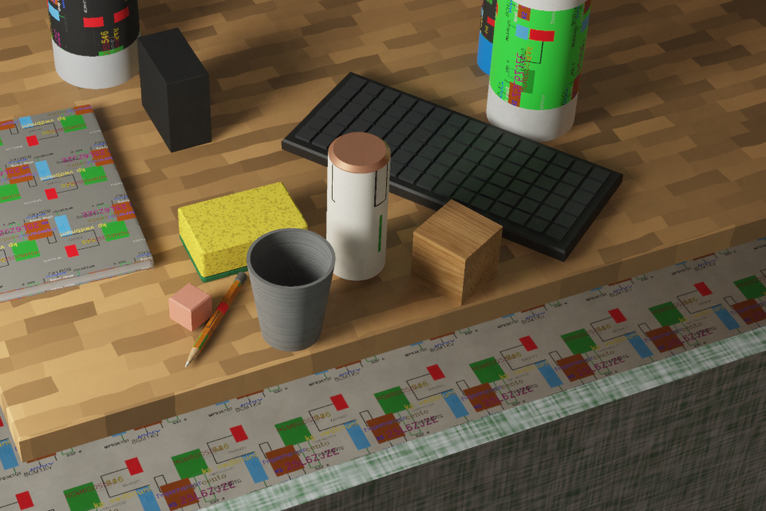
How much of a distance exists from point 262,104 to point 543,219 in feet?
1.05

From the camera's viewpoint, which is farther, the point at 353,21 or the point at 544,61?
the point at 353,21

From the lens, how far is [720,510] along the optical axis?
1.26m

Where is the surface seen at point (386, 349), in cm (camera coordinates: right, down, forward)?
(0.3, 8.2, 146.7)

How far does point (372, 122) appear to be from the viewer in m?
1.63

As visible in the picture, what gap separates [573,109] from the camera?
5.400ft

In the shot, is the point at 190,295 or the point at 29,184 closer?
the point at 190,295

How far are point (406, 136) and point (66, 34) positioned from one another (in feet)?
1.14

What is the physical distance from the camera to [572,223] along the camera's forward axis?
1534 millimetres

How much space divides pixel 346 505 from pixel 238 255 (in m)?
0.46

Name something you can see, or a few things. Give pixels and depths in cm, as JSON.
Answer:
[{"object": "keyboard", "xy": [464, 164], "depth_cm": 158.9}, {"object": "block", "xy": [456, 251], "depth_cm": 144.3}]

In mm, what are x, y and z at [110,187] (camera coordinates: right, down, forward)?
(-252, -63, 1555)

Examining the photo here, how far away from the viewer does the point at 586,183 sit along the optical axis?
5.169 ft

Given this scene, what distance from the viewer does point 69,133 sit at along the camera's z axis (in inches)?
63.36

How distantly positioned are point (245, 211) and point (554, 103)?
0.33 m

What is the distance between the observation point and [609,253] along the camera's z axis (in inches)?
60.27

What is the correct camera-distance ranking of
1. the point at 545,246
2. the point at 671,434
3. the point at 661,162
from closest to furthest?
the point at 671,434
the point at 545,246
the point at 661,162

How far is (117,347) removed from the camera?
1423 millimetres
